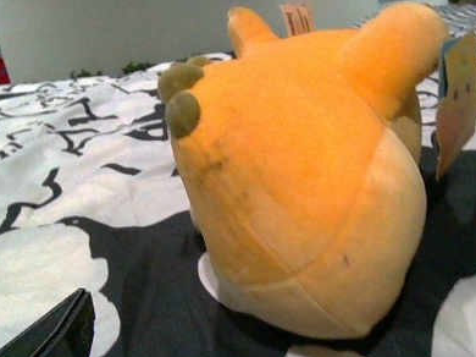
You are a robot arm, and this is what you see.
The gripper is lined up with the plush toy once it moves 0.009 m to the right and 0.000 m up.
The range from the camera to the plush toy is 0.181 m.
